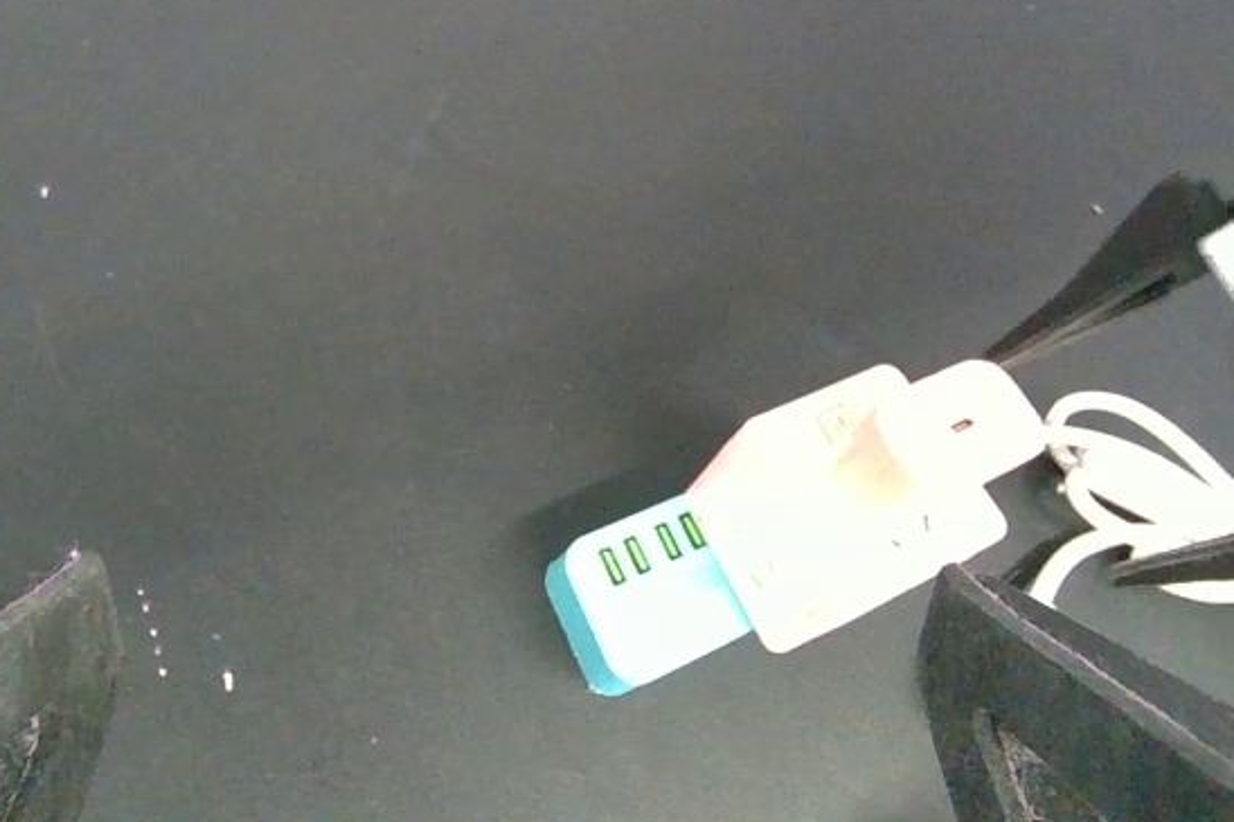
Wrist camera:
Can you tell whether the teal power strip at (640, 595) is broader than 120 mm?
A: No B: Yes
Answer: A
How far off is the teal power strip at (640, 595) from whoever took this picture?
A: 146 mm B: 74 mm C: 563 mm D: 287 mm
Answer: D
